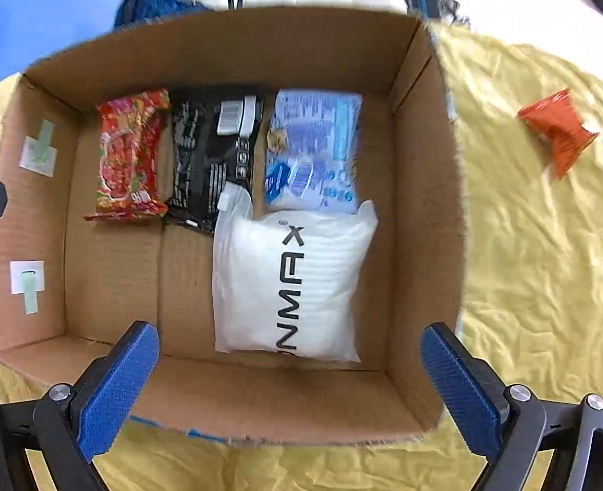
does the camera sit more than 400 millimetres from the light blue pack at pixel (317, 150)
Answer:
No.
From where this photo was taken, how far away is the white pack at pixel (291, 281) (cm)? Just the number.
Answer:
19.3
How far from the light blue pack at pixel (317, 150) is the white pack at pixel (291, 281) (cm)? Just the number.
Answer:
9.5
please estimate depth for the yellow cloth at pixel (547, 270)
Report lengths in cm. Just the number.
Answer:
24.7
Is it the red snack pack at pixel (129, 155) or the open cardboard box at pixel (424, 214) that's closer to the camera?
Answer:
open cardboard box
